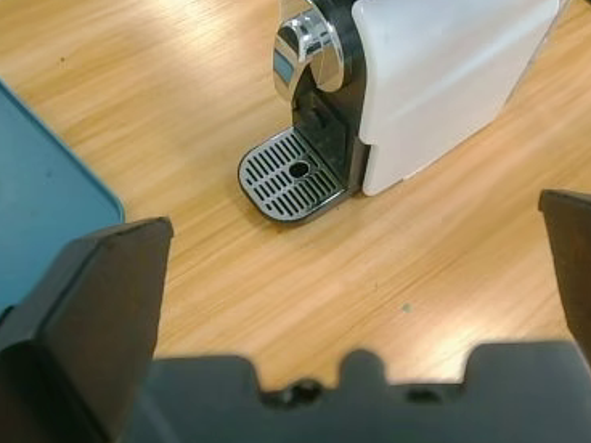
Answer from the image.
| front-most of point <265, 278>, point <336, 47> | point <336, 47> |
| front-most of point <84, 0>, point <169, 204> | point <169, 204> |
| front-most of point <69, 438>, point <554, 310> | point <69, 438> |
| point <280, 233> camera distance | 44 cm |
